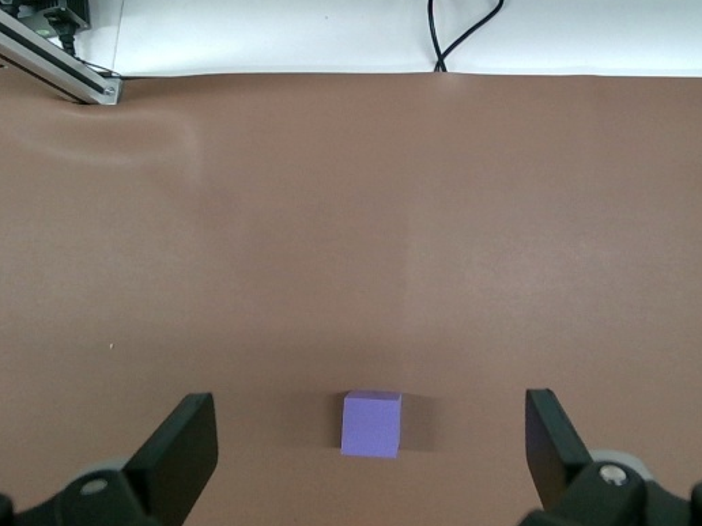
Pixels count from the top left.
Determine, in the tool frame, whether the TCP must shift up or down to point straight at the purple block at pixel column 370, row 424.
It's down.

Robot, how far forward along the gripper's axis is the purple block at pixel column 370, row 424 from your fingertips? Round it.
Estimated 15 in.

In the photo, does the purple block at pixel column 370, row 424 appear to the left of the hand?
Yes

